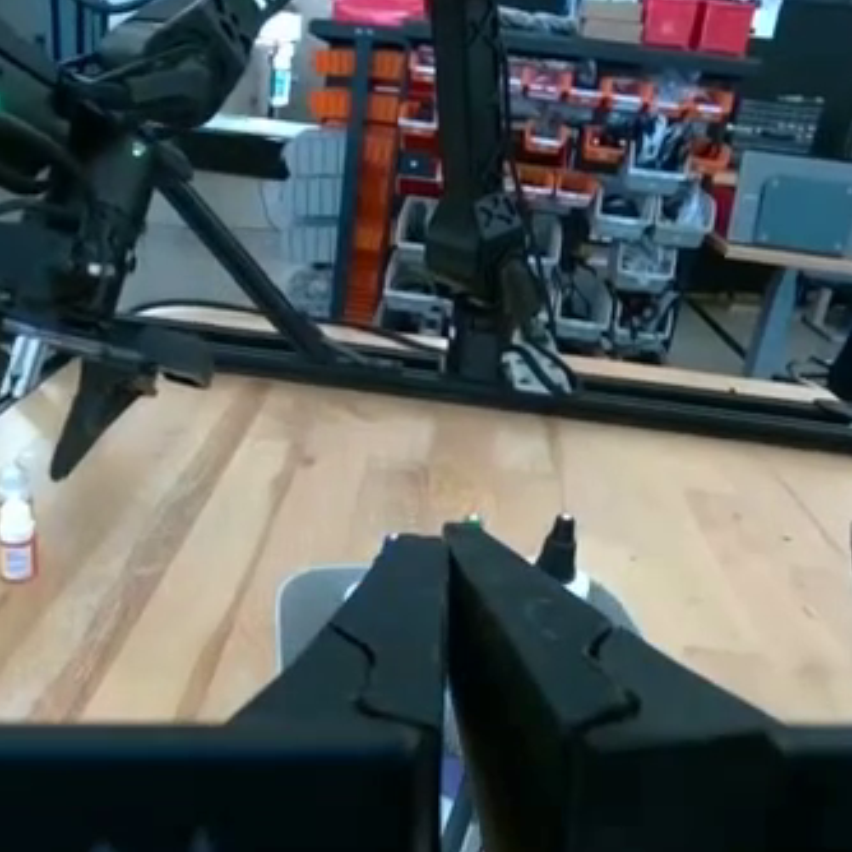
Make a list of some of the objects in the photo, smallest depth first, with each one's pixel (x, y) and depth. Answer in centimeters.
1. cardboard box: [623, 31], 206.1 cm
2. orange storage bin: [623, 95], 209.3 cm
3. orange storage bin: [598, 151], 215.7 cm
4. orange storage bin: [542, 141], 216.9 cm
5. orange storage bin: [575, 190], 220.4 cm
6. orange storage bin: [327, 105], 261.4 cm

